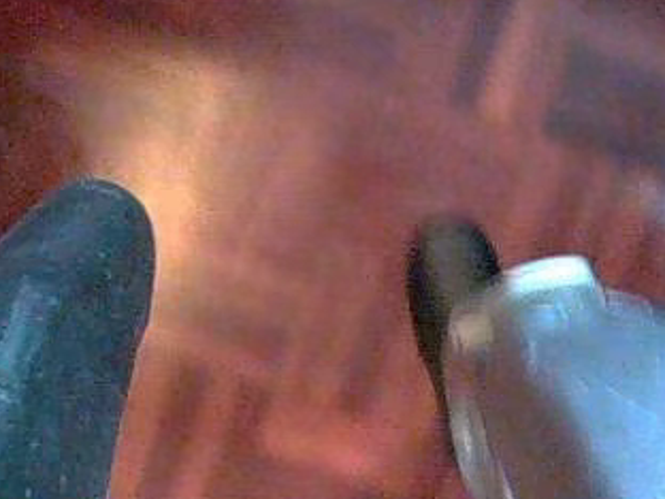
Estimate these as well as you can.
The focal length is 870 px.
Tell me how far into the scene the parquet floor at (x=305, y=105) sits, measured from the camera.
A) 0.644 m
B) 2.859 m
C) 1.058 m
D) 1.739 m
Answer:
A) 0.644 m
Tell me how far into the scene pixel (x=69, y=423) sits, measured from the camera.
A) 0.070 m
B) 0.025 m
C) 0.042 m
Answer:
A) 0.070 m
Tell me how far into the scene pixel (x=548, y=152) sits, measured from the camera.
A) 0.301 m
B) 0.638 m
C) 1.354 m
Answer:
B) 0.638 m
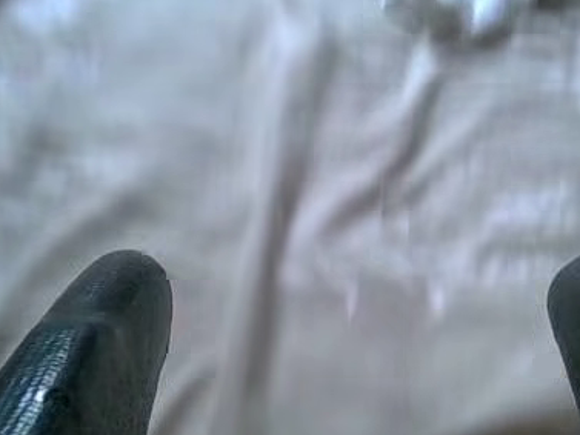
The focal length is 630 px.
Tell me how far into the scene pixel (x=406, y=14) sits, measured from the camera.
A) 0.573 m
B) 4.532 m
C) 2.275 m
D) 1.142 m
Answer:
A) 0.573 m
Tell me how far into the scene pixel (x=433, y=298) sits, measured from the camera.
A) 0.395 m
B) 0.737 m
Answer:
A) 0.395 m
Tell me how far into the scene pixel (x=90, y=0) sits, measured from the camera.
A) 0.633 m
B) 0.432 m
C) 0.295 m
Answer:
A) 0.633 m
